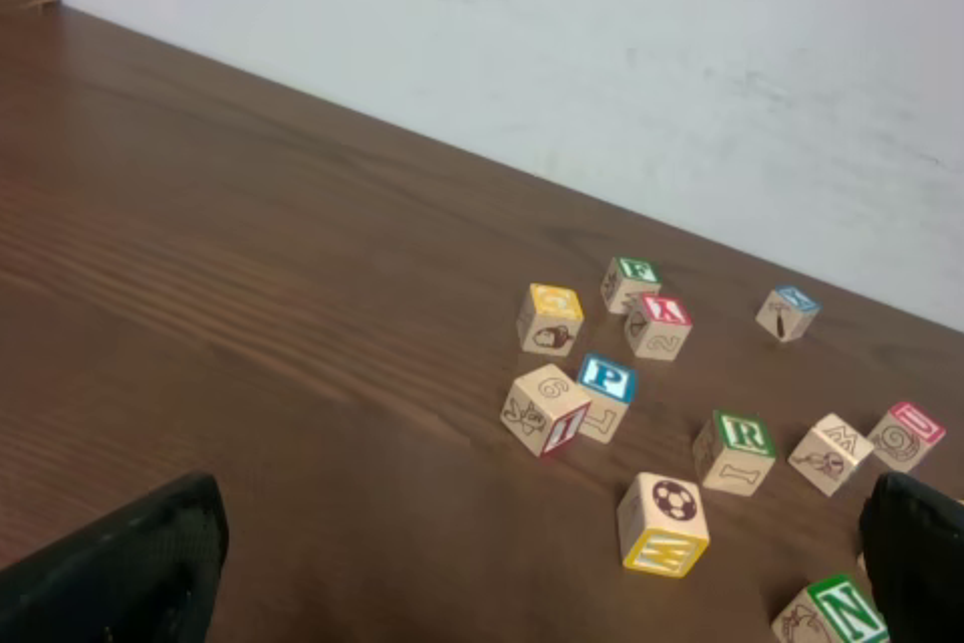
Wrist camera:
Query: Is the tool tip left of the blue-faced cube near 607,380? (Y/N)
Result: Y
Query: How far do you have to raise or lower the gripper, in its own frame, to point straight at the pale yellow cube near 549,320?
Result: down: 11.6 centimeters
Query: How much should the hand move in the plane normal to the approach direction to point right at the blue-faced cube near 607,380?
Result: right: 3.6 centimeters, then down: 12.6 centimeters
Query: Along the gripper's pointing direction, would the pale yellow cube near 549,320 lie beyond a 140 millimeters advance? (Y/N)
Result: Y
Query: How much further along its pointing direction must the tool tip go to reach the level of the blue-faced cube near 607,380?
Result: 21.6 centimeters
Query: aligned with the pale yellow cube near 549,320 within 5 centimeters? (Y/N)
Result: N
